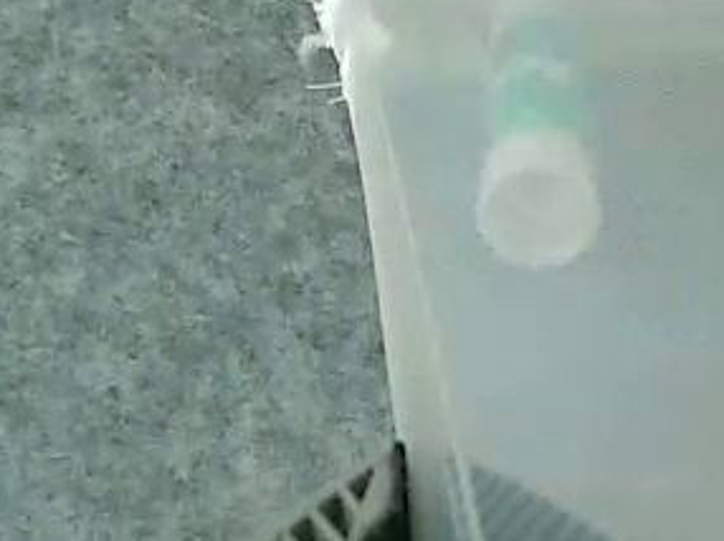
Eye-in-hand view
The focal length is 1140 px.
1. What distance is the spot at (244,168) from the camera at?
(1) 0.263 m
(2) 0.429 m
1
2. Depth to the spot at (421,3), please.
(1) 0.261 m
(2) 0.089 m
(3) 0.153 m
1
3. Could you tell me how far apart the spot at (148,29) and the spot at (87,218) really are?
(1) 0.148 m
(2) 0.044 m
(3) 0.024 m
(4) 0.081 m
2
4. How far off is the spot at (87,218) from whoever took this picture?
(1) 1.468 m
(2) 0.264 m
(3) 0.467 m
(4) 0.828 m
2
5. Find the distance between the spot at (41,291) and the camera.
(1) 0.263 m
(2) 0.132 m
(3) 0.523 m
(4) 0.066 m
1
6. What distance separates the spot at (41,291) from the spot at (421,3)?
(1) 0.104 m
(2) 0.056 m
(3) 0.196 m
1
